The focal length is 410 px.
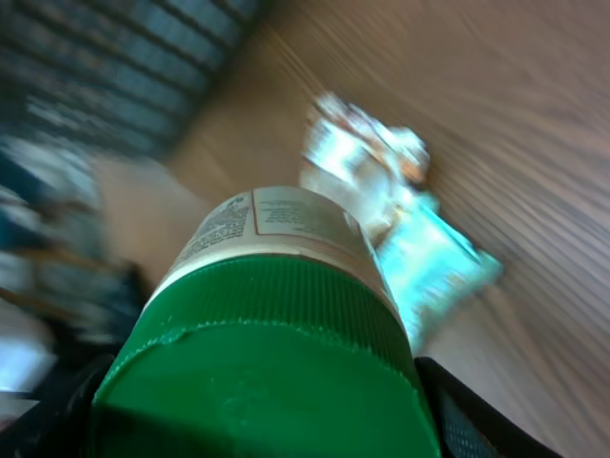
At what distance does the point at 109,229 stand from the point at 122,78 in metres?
0.296

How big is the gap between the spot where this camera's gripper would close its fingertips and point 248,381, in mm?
28

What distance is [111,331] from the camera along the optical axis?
19.84 inches

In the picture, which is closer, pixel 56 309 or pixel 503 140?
pixel 503 140

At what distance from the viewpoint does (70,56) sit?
1.317ft

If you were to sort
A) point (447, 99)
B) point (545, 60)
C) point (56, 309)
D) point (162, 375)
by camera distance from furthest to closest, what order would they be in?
point (56, 309), point (447, 99), point (545, 60), point (162, 375)

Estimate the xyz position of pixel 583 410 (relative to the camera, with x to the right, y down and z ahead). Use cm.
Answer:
(17.6, 11.5, 27.3)

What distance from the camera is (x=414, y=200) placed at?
1.088 feet

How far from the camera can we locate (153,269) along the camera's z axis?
0.571 m

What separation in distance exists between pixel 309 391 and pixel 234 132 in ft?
1.584

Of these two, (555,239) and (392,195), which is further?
(392,195)

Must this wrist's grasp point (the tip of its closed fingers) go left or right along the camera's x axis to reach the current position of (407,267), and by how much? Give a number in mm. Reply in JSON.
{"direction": "right", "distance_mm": 86}

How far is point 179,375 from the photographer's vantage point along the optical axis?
0.068 metres

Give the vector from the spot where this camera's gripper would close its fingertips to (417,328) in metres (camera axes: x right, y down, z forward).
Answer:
(0.092, 0.042, 0.226)

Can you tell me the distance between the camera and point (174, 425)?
71 mm

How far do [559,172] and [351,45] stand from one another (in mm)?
239

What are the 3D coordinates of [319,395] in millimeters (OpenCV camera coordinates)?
(2, 28, 70)

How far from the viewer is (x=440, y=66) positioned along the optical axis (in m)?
0.372

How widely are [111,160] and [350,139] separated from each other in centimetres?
50.9

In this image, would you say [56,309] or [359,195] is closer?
[359,195]

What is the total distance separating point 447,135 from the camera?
1.170ft

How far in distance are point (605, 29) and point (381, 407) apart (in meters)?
0.350

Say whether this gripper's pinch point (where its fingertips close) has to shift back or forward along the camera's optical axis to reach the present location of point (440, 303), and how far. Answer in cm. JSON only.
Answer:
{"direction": "forward", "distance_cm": 21.6}

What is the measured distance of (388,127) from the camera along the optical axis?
39.0cm

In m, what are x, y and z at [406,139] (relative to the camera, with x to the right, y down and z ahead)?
(0.083, -0.075, 0.349)

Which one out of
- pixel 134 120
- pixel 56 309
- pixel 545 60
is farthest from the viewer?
pixel 134 120

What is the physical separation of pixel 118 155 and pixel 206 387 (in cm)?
52.8
